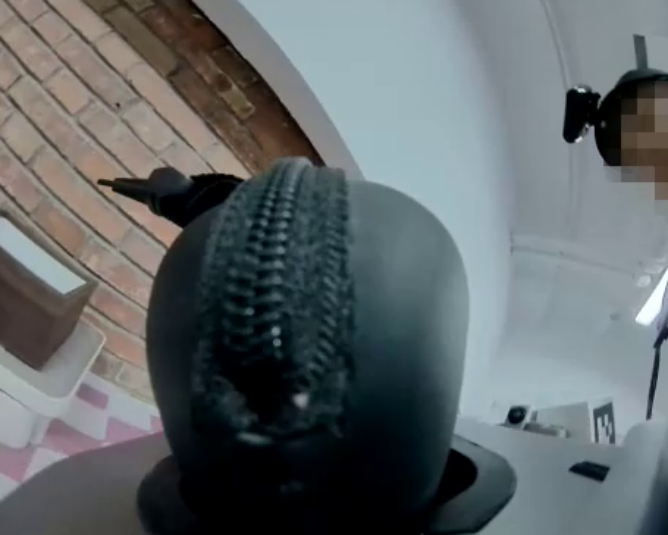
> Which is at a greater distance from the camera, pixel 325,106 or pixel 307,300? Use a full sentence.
Comparing how far pixel 325,106 and pixel 307,300 are from the camera, the farther is pixel 325,106.
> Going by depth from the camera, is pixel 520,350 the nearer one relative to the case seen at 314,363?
No.
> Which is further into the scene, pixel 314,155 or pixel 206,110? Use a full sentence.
Of pixel 314,155 and pixel 206,110, the more remote from the camera is pixel 314,155.
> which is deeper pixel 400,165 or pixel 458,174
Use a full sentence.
Comparing how far pixel 400,165 and pixel 458,174 are from the camera, the farther is pixel 458,174.
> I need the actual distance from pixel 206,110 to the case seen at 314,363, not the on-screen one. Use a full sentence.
A string stretched from pixel 206,110 to the case seen at 314,363 would measure 535 millimetres.
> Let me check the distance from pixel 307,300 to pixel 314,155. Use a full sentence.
The real-world distance between pixel 307,300 and pixel 314,155 is approximately 577 millimetres.
